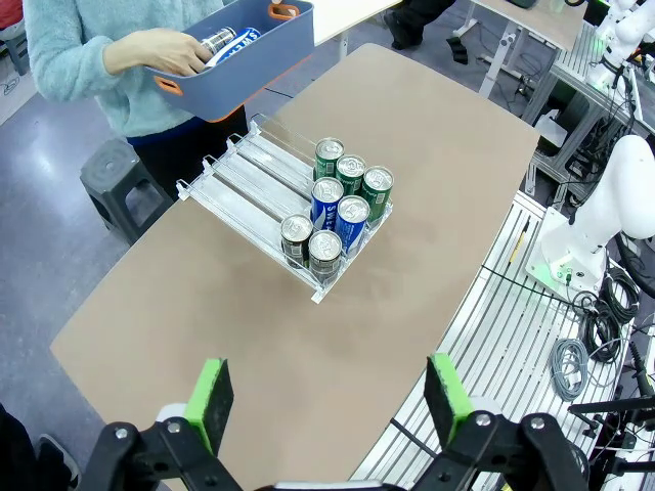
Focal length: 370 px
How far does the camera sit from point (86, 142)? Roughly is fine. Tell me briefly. The depth of point (86, 142) is 191 cm.
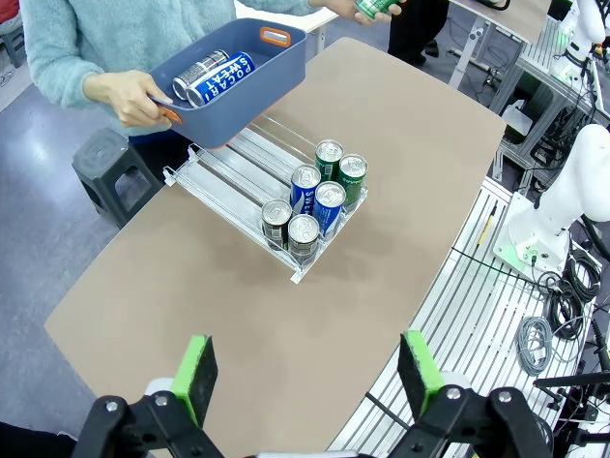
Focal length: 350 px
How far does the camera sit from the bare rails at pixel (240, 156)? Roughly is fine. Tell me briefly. The depth of the bare rails at pixel (240, 156) is 78 cm.
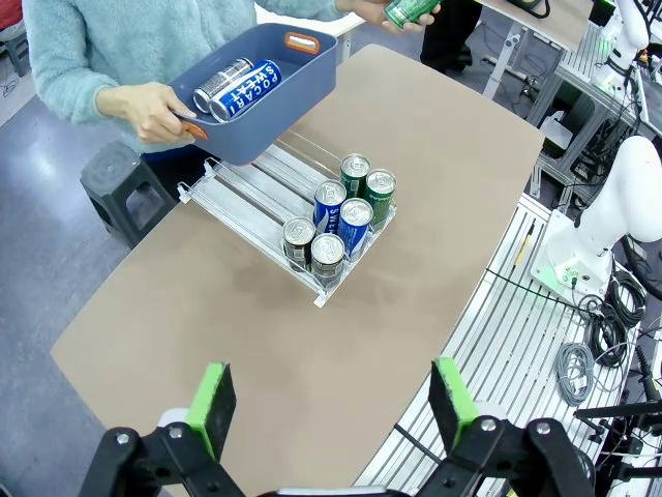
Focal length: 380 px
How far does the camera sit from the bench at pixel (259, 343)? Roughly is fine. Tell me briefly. The depth of the bench at pixel (259, 343) is 63 cm.
